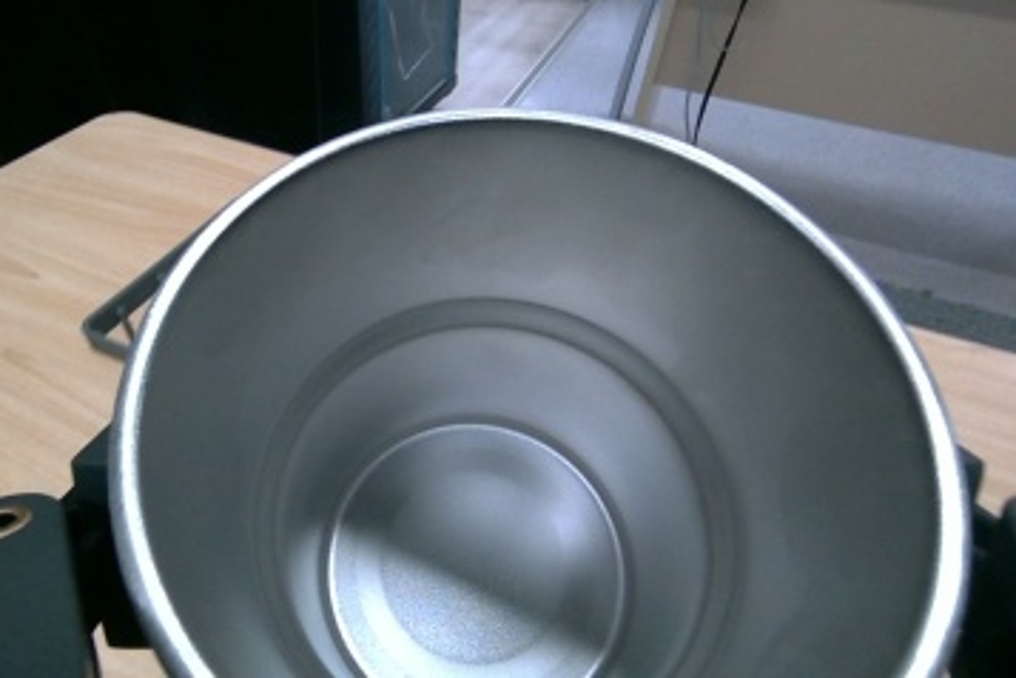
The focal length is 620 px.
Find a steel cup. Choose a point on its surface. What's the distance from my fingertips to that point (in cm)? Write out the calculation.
Where the fingertips would meet: at (485, 383), depth ~ 11.2 cm
Steel cup: at (539, 423), depth ~ 12.1 cm
Ahead = object depth - fingertip depth = 12.1 - 11.2 = 0.9 cm
Right of the fingertips ~ 1.1 cm
Down from the fingertips ~ 0.8 cm
Total distance = sqrt(ahead**2 + right**2 + down**2) = sqrt(0.9**2 + 1.1**2 + 0.8**2) = 1.6 cm
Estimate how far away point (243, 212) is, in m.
0.07
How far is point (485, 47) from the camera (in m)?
2.33
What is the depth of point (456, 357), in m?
0.11
